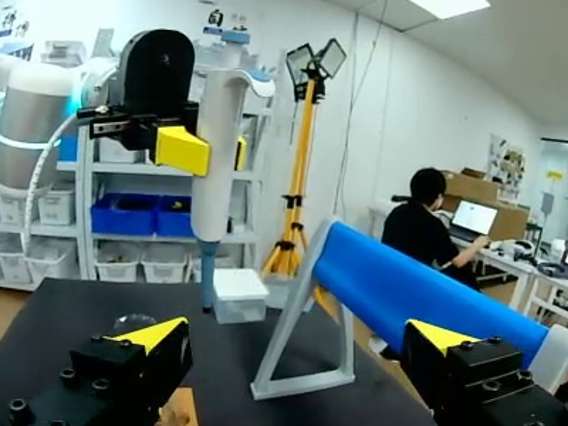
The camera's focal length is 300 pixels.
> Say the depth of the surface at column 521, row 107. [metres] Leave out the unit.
3.542
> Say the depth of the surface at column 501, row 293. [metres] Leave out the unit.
2.588
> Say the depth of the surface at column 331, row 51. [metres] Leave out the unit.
1.589
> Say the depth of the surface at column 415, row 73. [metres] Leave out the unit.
2.734
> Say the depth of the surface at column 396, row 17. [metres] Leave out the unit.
2.318
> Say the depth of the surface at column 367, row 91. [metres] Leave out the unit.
2.601
